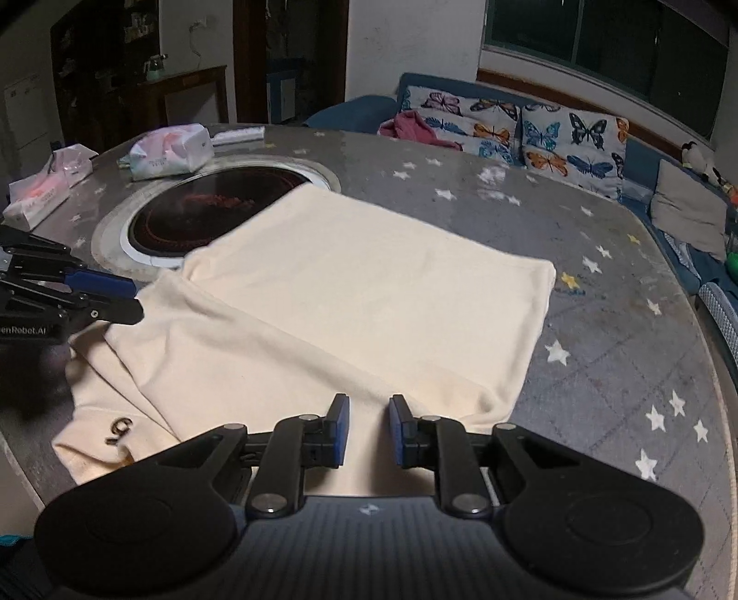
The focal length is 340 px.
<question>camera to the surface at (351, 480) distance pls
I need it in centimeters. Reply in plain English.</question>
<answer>14cm from the camera.</answer>
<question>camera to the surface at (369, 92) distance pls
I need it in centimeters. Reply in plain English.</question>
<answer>175cm from the camera.</answer>
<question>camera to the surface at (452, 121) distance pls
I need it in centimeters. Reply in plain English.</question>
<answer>147cm from the camera.</answer>
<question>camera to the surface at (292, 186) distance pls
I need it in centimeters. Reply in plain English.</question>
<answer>40cm from the camera.</answer>
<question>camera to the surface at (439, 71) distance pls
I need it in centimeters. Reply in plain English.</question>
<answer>156cm from the camera.</answer>
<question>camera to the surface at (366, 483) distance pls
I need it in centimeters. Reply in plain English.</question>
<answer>14cm from the camera.</answer>
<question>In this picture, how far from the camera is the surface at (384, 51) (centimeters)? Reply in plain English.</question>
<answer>Approximately 155cm.</answer>
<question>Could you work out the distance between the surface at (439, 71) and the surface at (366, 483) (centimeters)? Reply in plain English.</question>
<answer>Best guess: 210cm.</answer>
